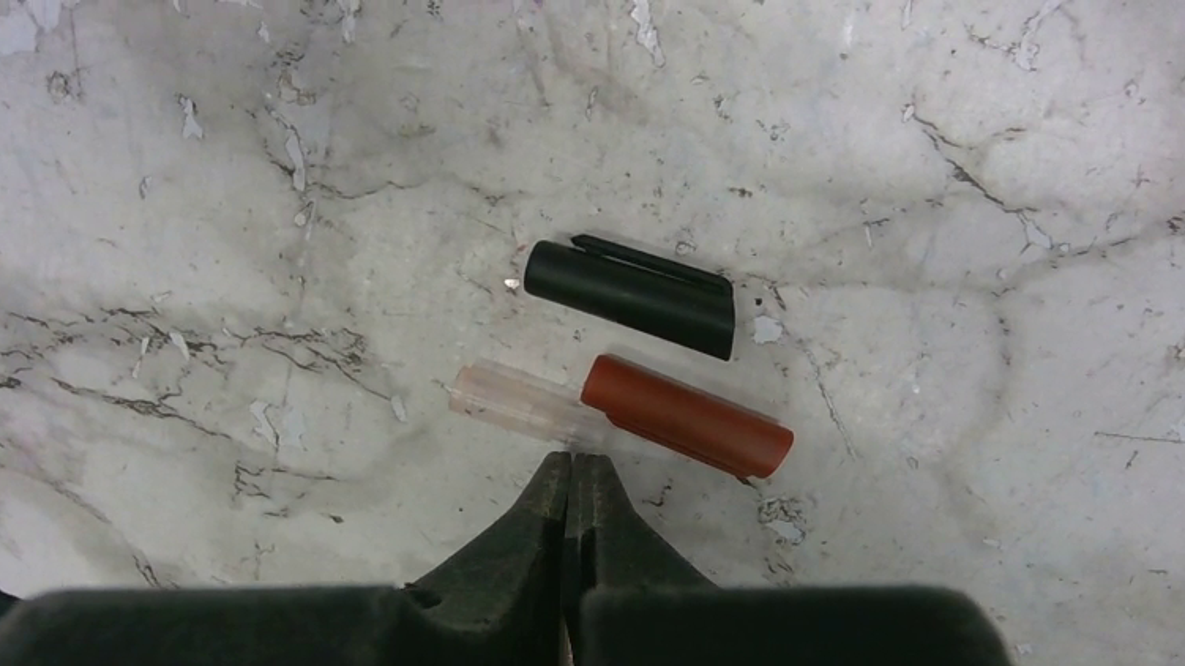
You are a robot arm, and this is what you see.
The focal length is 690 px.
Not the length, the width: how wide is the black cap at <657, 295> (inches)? approximately 0.6 inches
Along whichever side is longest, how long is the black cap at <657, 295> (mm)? approximately 40 millimeters
